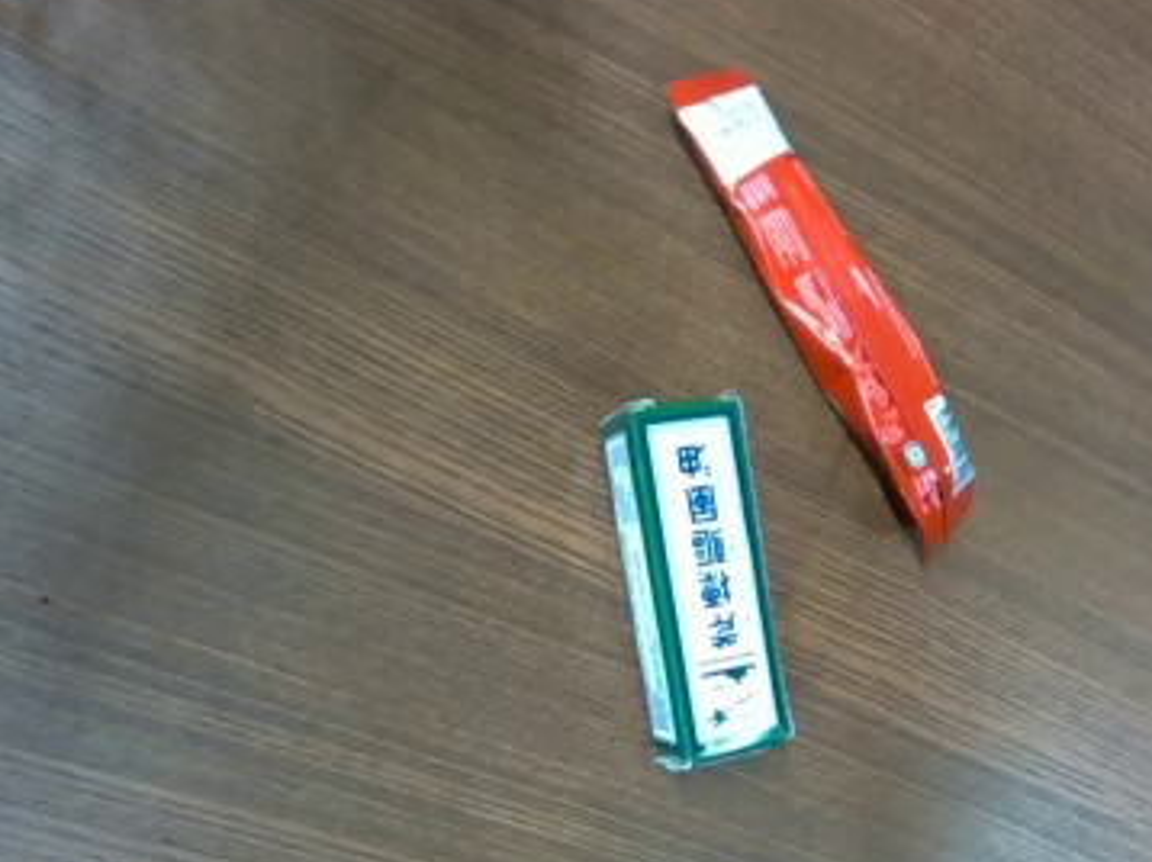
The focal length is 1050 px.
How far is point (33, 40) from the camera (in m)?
0.251
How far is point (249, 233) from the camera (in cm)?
26.6
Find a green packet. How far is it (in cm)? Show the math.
Position in the image: (677, 448)
Opposite edges: (669, 406), (726, 758)
Apparent size = √((726 − 669)² + (758 − 406)²) = 357 px
Actual size ≈ 9.3 cm
Distance from the camera = focal length × actual size ÷ apparent size = 1050 × 9.3 ÷ 357 = 27.4 cm
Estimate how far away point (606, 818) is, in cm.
29.1
